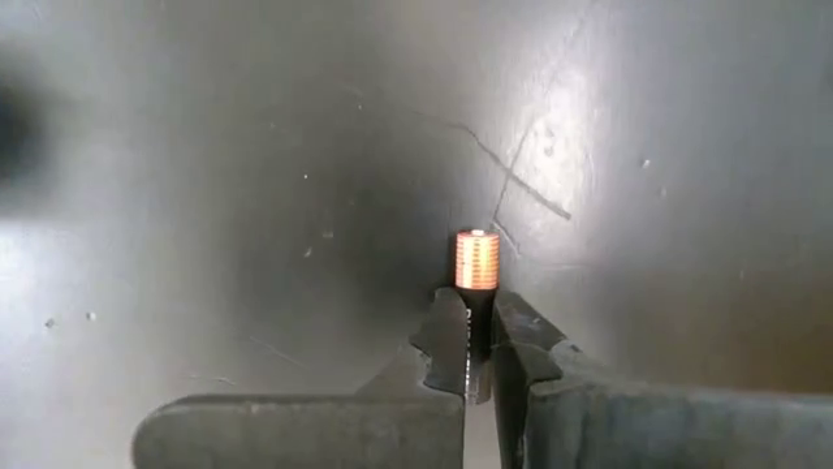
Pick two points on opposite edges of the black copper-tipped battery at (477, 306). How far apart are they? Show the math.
Actual span: about 3.8 cm
Edges: (477, 229), (477, 403)
Apparent span = 403 - 229 = 174 px
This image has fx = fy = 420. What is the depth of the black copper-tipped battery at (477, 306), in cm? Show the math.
Depth = focal length * actual span / apparent span = 420 * 3.8 / 174 = 9.2 cm
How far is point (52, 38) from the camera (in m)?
0.093
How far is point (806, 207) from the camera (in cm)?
10.4
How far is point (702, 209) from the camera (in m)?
0.103
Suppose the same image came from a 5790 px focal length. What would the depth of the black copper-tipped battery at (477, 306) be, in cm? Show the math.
Depth = focal length * actual span / apparent span = 5790 * 3.8 / 174 = 126.4 cm
